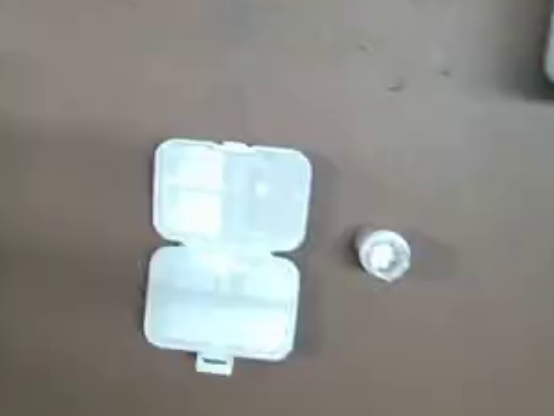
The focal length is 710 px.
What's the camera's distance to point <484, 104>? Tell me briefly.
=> Roughly 20.3 inches from the viewpoint.
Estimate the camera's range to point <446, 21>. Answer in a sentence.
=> The depth is 20.0 inches.
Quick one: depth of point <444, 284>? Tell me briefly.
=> 21.1 inches, roughly.
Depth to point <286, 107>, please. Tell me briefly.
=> Close to 20.4 inches.
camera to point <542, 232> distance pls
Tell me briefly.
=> Looks like 20.8 inches.
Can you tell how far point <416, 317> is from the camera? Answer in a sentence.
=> That's 21.2 inches.
